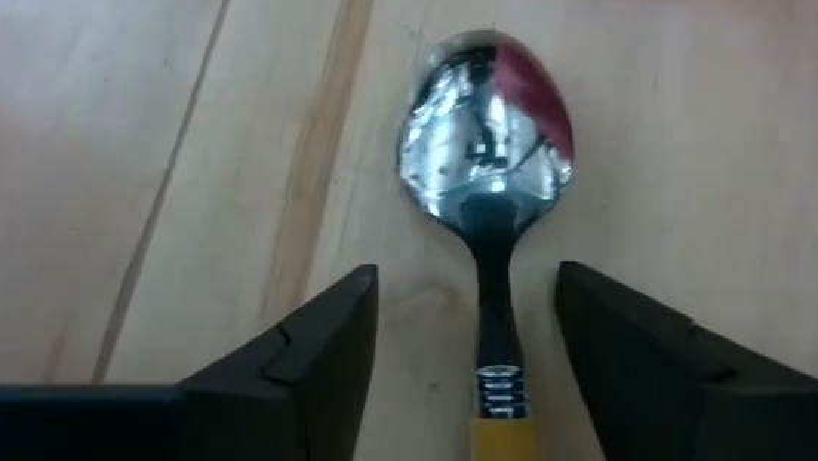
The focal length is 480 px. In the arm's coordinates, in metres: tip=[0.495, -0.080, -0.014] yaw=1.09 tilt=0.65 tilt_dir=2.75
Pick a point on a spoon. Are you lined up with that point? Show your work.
Spoon: pixel (486, 135)
Going straight down, the gripper lands at: (472, 282)
Offset right in the image ≈ 0.004 m
Offset up in the image ≈ 0.029 m
Image right, in the arm's axes = (cos(yaw), sin(yaw)) = (cos(1.09), sin(1.09)) = (0.462, 0.887)
Image up, in the arm's axes = (-sin(yaw), cos(yaw)) = (-0.887, 0.462)
Move = offset right * image right + offset up * image up = 0.004 * (0.462, 0.887) + 0.029 * (-0.887, 0.462) = (-0.024, 0.017) m
New position = tip + move = (0.495, -0.080) + (-0.024, 0.017) = (0.471, -0.063) m
Distance to move = sqrt((-0.024)^2 + 0.017^2) = 0.029 m
Lined up (within 0.02 m)? 0.029 >= 0.02, so no
